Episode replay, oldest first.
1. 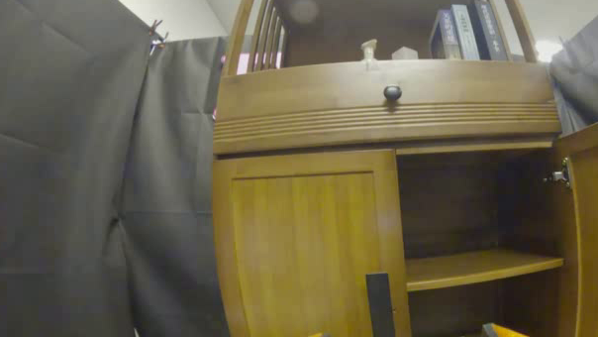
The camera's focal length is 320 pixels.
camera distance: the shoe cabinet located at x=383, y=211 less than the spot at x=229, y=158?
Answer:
Yes
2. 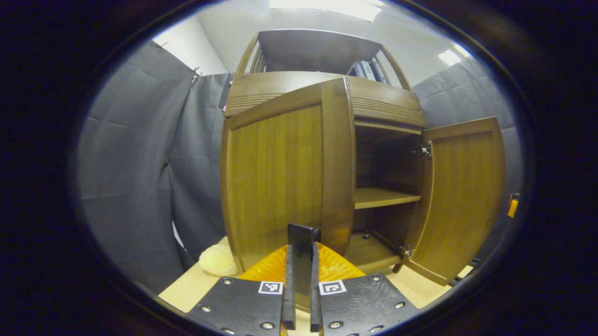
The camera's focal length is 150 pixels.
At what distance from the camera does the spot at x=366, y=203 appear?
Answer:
Approximately 36.8 cm
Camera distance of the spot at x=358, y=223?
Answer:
Approximately 72.1 cm
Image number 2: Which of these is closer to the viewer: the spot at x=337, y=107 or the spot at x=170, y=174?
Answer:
The spot at x=337, y=107
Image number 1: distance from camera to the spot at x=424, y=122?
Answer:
Approximately 46.6 cm
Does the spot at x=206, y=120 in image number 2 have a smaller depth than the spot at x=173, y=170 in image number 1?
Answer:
Yes
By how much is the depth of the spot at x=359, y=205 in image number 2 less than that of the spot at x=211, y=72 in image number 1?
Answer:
104.2 cm
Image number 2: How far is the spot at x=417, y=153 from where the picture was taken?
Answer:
Approximately 38.0 cm
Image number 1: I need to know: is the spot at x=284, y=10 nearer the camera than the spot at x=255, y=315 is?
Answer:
No
